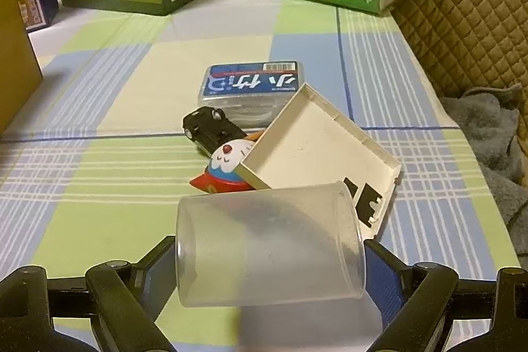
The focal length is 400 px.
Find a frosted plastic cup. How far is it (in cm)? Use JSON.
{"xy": [267, 247], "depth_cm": 13.1}
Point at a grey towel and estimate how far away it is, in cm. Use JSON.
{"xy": [484, 113], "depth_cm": 64.8}
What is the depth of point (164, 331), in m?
0.191
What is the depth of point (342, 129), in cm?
26.5
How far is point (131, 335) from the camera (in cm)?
6.4
